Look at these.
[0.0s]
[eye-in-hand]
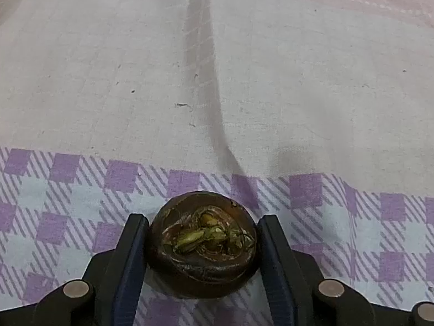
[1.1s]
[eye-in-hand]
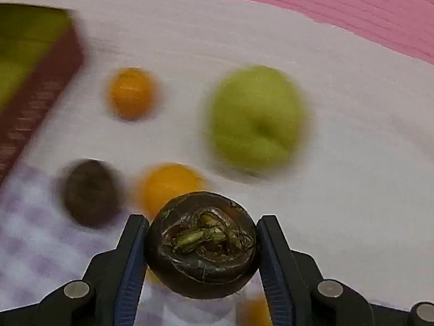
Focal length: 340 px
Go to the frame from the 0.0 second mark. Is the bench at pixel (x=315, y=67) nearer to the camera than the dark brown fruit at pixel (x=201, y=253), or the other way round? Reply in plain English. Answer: The nearer one is the dark brown fruit.
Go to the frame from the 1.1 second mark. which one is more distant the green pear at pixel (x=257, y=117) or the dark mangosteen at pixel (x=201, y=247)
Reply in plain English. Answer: The farther one is the green pear.
